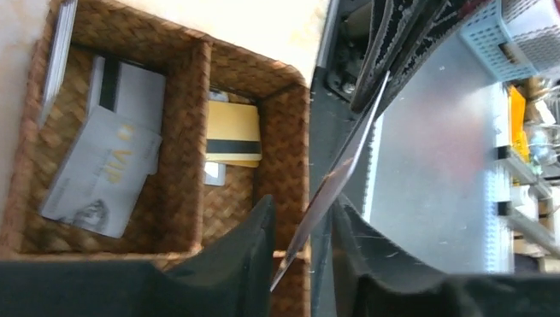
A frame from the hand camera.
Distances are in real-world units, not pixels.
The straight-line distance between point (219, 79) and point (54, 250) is 177 mm.
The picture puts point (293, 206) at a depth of 311 mm.
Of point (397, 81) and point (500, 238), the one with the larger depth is point (500, 238).
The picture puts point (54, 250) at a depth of 254 mm.
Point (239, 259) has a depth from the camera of 83 mm.
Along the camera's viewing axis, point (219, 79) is 325 mm out.
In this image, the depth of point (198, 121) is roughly 257 mm.
